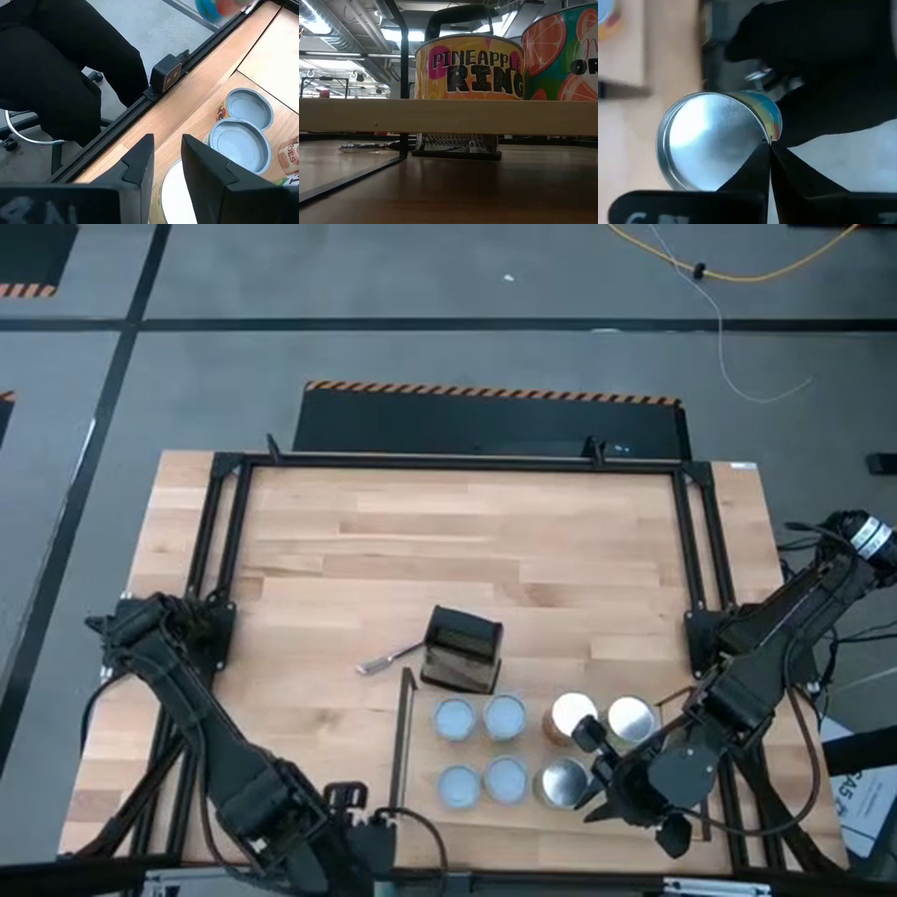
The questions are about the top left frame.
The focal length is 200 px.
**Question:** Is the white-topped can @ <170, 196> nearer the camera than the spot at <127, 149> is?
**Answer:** yep

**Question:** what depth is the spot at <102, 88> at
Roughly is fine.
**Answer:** 125 centimetres

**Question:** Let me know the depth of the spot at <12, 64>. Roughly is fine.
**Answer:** 49 centimetres

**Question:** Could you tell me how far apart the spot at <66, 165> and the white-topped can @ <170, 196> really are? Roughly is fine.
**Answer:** 19 centimetres

